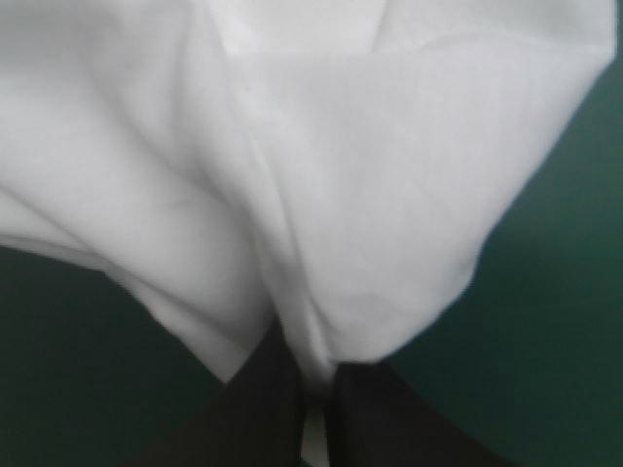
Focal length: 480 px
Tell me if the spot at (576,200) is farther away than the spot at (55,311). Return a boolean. False
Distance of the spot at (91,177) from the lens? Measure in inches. Estimated at 4.5 inches.
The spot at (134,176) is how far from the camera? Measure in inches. About 4.5 inches.
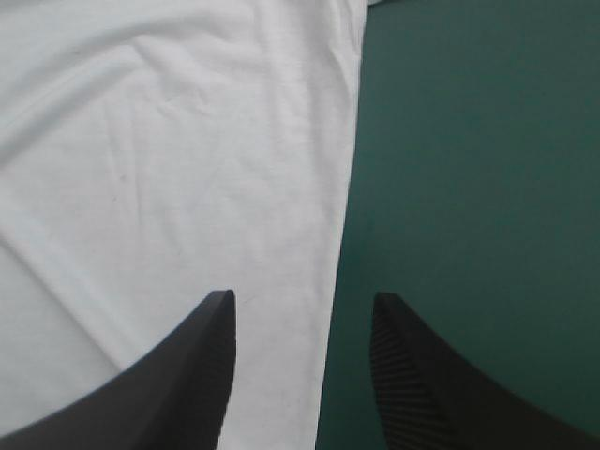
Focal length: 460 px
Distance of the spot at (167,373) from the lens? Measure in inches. Estimated at 3.1 inches.
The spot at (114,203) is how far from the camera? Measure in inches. About 12.1 inches.
